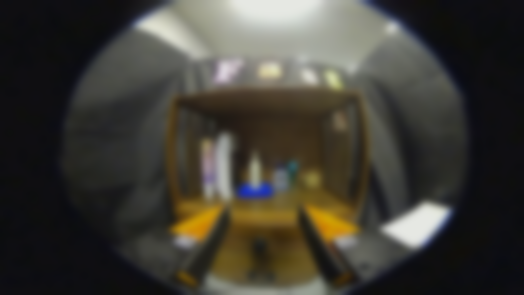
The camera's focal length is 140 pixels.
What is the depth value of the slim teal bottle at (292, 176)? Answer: 54.7 centimeters
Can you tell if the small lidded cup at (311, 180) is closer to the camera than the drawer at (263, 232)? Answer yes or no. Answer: no
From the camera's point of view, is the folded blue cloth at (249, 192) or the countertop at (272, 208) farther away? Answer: the folded blue cloth
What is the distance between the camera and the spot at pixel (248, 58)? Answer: 118.6 centimeters
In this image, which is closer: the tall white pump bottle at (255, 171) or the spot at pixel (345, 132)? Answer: the spot at pixel (345, 132)
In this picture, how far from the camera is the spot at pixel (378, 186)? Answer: 70.4 centimeters
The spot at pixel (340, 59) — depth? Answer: 140.9 centimeters
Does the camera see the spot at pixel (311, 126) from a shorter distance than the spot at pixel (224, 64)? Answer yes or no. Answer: yes
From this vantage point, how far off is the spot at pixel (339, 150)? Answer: 44.2 centimeters
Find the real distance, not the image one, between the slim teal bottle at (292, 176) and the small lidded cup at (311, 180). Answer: 8.2 centimeters
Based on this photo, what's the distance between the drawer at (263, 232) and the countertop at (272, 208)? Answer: 10.3 centimeters
